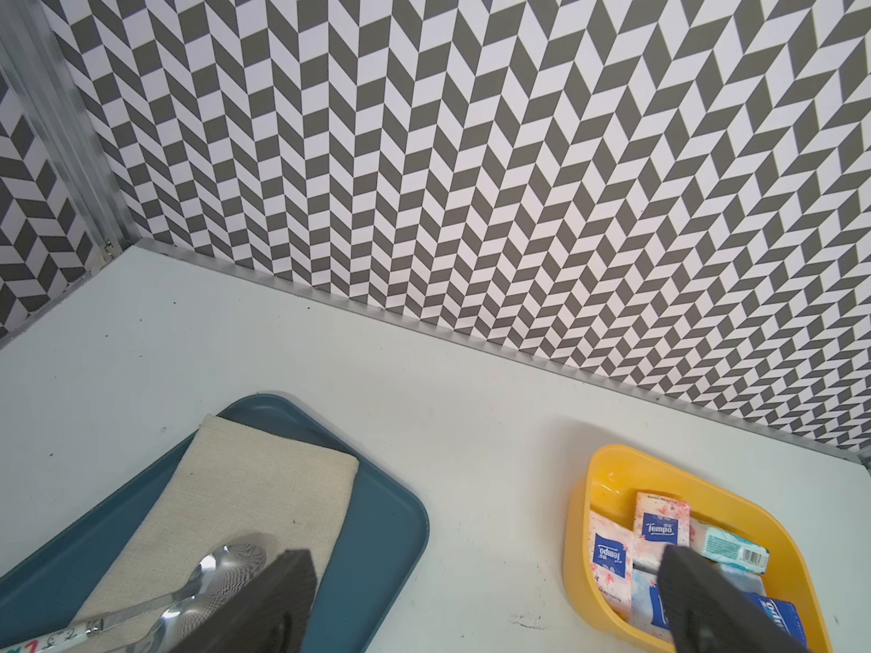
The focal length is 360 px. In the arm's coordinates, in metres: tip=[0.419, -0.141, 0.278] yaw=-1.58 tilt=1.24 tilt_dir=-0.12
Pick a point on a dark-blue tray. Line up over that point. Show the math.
Dark-blue tray: at (385, 537)
Going straight down, the gripper lands at: (356, 652)
Offset right in the image: about 0.012 m
Offset up in the image: about 0.079 m
Image right, in the arm's axes = (cos(yaw), sin(yaw)) = (cos(-1.58), sin(-1.58)) = (-0.009, -1.000)
Image up, in the arm's axes = (-sin(yaw), cos(yaw)) = (1.000, -0.009)
Move = offset right * image right + offset up * image up = 0.012 * (-0.009, -1.000) + 0.079 * (1.000, -0.009) = (0.079, -0.013) m
Target = tip + move = (0.419, -0.141) + (0.079, -0.013) = (0.498, -0.154) m
Distance to move = sqrt(0.079^2 + (-0.013)^2) = 0.080 m
Lined up already (within 0.02 m)? 0.080 >= 0.02, so no
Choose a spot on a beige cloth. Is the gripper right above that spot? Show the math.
Beige cloth: at (266, 486)
Going straight down, the gripper lands at: (356, 652)
Offset right in the image: about -0.099 m
Offset up in the image: about 0.104 m
Image right, in the arm's axes = (cos(yaw), sin(yaw)) = (cos(-1.58), sin(-1.58)) = (-0.009, -1.000)
Image up, in the arm's axes = (-sin(yaw), cos(yaw)) = (1.000, -0.009)
Move = offset right * image right + offset up * image up = -0.099 * (-0.009, -1.000) + 0.104 * (1.000, -0.009) = (0.105, 0.098) m
Target = tip + move = (0.419, -0.141) + (0.105, 0.098) = (0.524, -0.043) m
Distance to move = sqrt(0.105^2 + 0.098^2) = 0.144 m
Lined up (within 0.02 m)? 0.144 >= 0.02, so no
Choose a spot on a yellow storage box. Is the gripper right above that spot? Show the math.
Yellow storage box: at (579, 509)
Going straight down, the gripper lands at: (356, 652)
Offset right in the image: about 0.187 m
Offset up in the image: about 0.103 m
Image right, in the arm's axes = (cos(yaw), sin(yaw)) = (cos(-1.58), sin(-1.58)) = (-0.009, -1.000)
Image up, in the arm's axes = (-sin(yaw), cos(yaw)) = (1.000, -0.009)
Move = offset right * image right + offset up * image up = 0.187 * (-0.009, -1.000) + 0.103 * (1.000, -0.009) = (0.101, -0.188) m
Target = tip + move = (0.419, -0.141) + (0.101, -0.188) = (0.520, -0.329) m
Distance to move = sqrt(0.101^2 + (-0.188)^2) = 0.213 m
Lined up (within 0.02 m)? 0.213 >= 0.02, so no
